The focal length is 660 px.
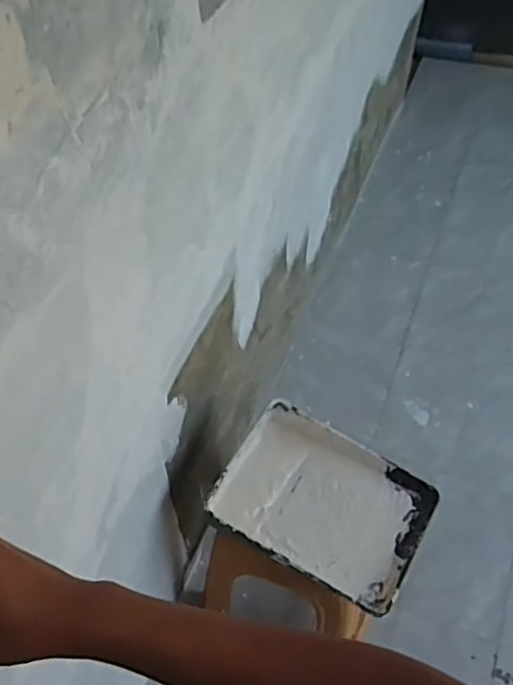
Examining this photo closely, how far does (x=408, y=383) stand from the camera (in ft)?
6.146

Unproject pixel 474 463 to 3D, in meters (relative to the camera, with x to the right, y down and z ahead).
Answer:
(0.559, 0.319, 1.729)

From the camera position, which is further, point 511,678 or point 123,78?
point 511,678

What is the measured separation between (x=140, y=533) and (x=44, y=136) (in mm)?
705

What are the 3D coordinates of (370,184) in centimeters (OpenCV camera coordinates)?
(37.6, -51.9, 235.3)

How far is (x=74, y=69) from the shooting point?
569mm

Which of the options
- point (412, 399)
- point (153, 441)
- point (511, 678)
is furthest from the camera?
point (412, 399)

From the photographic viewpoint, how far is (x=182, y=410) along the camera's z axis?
1119 millimetres

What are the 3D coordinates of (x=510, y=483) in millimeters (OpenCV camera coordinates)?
(634, 361, 1684)

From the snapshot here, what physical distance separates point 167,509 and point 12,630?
848 millimetres

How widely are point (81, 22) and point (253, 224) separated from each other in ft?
2.261

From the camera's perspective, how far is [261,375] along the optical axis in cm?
164.8

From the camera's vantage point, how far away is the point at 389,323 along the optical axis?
6.541 ft

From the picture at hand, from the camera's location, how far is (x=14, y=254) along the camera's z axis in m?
0.550

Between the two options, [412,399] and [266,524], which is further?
[412,399]

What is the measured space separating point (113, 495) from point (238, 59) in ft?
2.022

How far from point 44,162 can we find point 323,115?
104.7 centimetres

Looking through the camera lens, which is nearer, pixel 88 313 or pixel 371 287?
pixel 88 313

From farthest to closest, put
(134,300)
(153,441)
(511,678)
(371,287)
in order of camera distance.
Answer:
(371,287)
(511,678)
(153,441)
(134,300)

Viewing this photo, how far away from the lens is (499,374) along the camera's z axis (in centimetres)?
186.7

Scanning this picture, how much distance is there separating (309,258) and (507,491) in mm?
782

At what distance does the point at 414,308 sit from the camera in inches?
80.05

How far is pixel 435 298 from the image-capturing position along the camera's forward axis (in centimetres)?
207.7
